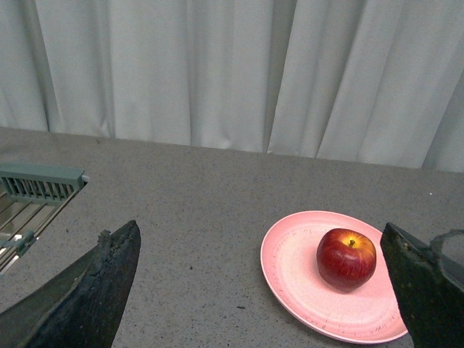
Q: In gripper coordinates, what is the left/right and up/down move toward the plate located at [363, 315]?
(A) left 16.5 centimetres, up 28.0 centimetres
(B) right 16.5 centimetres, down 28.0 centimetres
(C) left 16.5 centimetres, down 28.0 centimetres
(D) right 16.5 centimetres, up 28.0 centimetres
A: B
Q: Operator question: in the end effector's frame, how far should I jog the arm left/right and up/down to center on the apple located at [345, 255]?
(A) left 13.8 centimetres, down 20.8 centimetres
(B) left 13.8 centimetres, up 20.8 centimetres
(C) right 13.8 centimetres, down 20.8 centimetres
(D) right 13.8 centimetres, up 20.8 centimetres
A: C
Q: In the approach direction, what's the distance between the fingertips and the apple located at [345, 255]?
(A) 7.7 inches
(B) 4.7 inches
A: A
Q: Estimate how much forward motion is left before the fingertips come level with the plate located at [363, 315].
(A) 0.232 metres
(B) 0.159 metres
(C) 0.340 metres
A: B
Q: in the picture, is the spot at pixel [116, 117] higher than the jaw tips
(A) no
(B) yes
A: B
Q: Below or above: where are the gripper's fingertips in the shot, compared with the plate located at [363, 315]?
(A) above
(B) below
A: A
